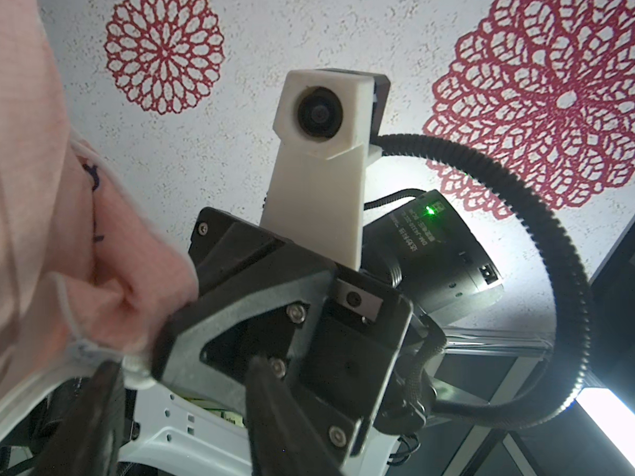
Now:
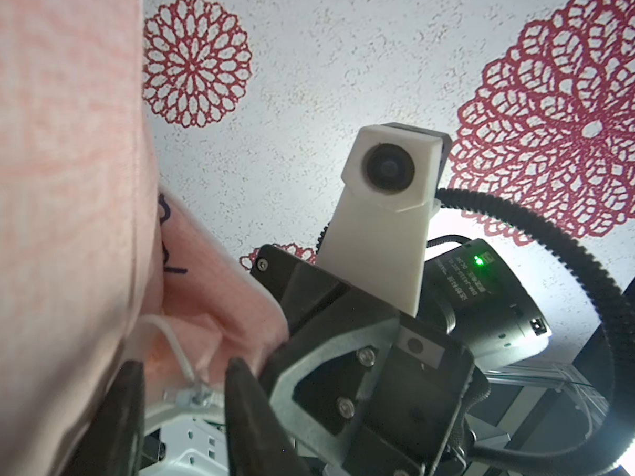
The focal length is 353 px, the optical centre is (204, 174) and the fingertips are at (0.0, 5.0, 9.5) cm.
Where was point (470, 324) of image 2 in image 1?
[421, 276]
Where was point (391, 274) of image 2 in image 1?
[328, 227]
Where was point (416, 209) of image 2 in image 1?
[347, 154]
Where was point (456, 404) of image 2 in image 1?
[393, 356]
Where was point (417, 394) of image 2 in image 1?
[353, 348]
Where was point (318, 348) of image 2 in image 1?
[230, 305]
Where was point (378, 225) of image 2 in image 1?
[313, 176]
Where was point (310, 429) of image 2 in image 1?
[233, 392]
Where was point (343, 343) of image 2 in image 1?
[263, 299]
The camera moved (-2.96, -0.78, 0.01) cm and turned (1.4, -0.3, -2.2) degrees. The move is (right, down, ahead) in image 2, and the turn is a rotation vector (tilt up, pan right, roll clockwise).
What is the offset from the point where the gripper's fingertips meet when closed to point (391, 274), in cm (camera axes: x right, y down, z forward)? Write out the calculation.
In image 1: (328, 227)
Lens distortion: small
Without the rotation = (328, 227) rotated by (-1.4, 0.3, 2.2) degrees = (328, 241)
Parallax in x = 328 - 391 = -63 px
Pixels from centre = 328 - 204 = 124 px
Depth = (focal length · move right - pixels from centre · move ahead) / parallax = (353 · (-2.96) - 124 · 0.01) / (-63) = (-1044.88 - 1.24) / (-63) = -1046.12 / (-63) = 16.6 cm
Right of the camera ≈ 8.9 cm
Down from the camera ≈ 4.4 cm
From the fingertips = (right, down, depth) - fingertips = (8.9, 4.4, 16.6) - (0.0, 5.0, 9.5) = (8.9, -0.6, 7.1) cm
Would closing now pinch that exact spot? no
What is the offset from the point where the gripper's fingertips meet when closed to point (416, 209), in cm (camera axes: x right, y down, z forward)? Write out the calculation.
In image 1: (347, 154)
Lens distortion: small
Without the rotation = (347, 154) rotated by (-1.4, 0.3, 2.2) degrees = (350, 168)
Parallax in x = 350 - 416 = -66 px
Pixels from centre = 350 - 204 = 146 px
Depth = (focal length · move right - pixels from centre · move ahead) / parallax = (353 · (-2.96) - 146 · 0.01) / (-66) = (-1044.88 - 1.46) / (-66) = -1046.34 / (-66) = 15.9 cm
Right of the camera = (x - centre x) · depth / focal length = (416 - 204) · 15.9 / 353 = 9.5 cm
Down from the camera = (y - centre y) · depth / focal length = (209 - 174) · 15.9 / 353 = 1.6 cm
From the fingertips = (right, down, depth) - fingertips = (9.5, 1.6, 15.9) - (0.0, 5.0, 9.5) = (9.5, -3.4, 6.4) cm
Would closing now pinch that exact spot? no
